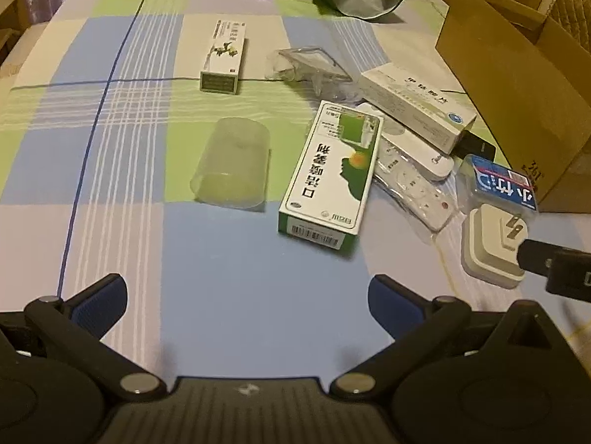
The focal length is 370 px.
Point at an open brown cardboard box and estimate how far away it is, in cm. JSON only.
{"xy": [552, 108], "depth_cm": 26.0}
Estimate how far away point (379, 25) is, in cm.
51.2
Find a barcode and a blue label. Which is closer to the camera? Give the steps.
Barcode: pixel (316, 235), depth: about 24.2 cm
Blue label: pixel (499, 180), depth: about 27.4 cm
Depths: 24.2 < 27.4
Closer to the camera: barcode
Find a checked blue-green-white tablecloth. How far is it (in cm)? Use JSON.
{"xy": [138, 148], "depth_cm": 30.0}
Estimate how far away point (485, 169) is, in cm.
28.2
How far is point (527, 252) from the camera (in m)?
0.162
